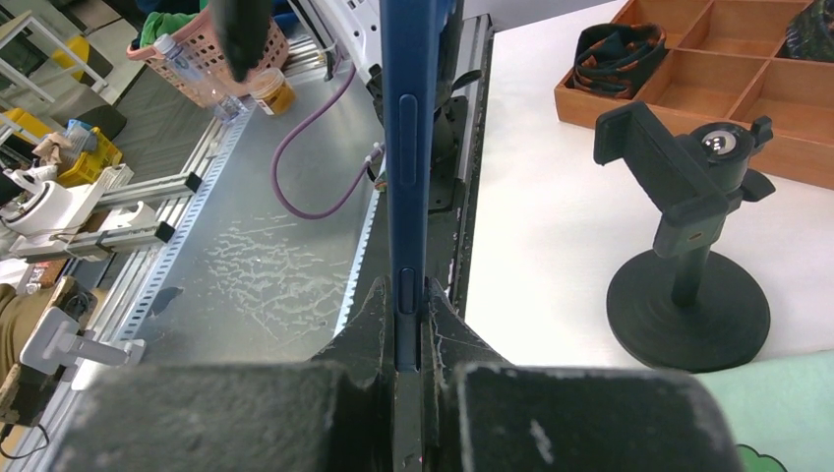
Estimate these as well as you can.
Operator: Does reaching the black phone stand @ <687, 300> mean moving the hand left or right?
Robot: In this image, the black phone stand @ <687, 300> sits on the gripper's right.
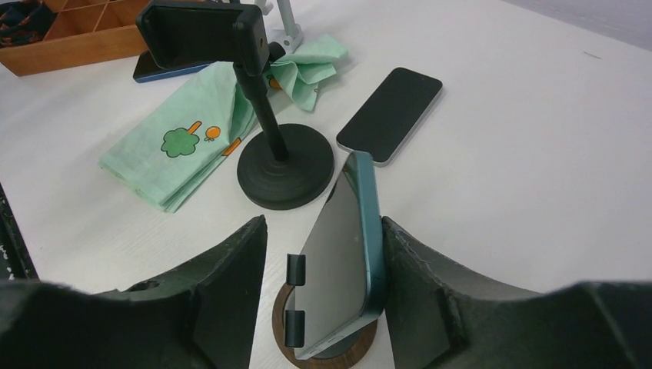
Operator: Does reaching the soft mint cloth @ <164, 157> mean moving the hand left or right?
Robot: In this image, the soft mint cloth @ <164, 157> sits on the gripper's left.
